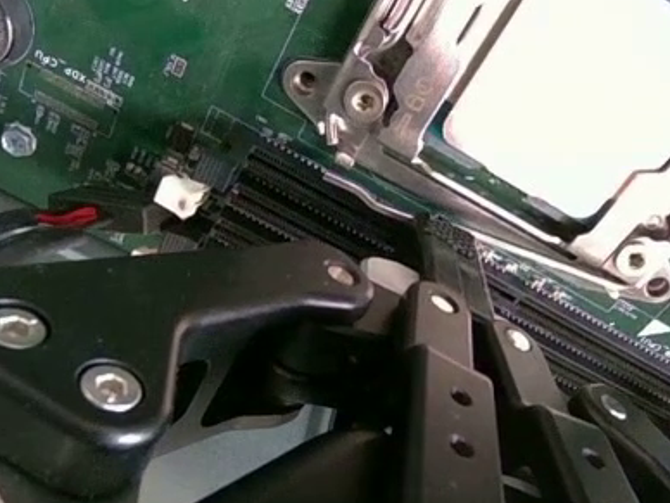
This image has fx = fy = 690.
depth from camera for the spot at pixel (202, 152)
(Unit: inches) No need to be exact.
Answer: Around 5 inches
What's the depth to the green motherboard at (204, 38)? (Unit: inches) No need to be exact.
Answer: Around 6 inches
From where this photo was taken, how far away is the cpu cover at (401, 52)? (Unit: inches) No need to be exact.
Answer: Around 5 inches
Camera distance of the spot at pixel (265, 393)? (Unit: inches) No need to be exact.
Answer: Around 4 inches
